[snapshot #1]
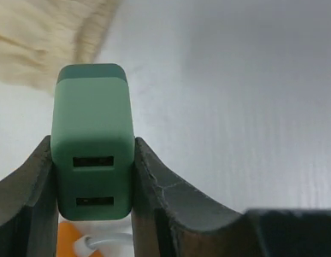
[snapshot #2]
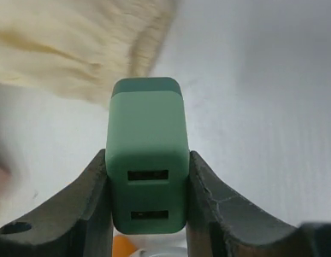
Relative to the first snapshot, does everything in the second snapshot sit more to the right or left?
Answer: right
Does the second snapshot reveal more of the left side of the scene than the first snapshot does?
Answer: yes
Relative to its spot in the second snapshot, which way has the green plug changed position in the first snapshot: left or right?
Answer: left
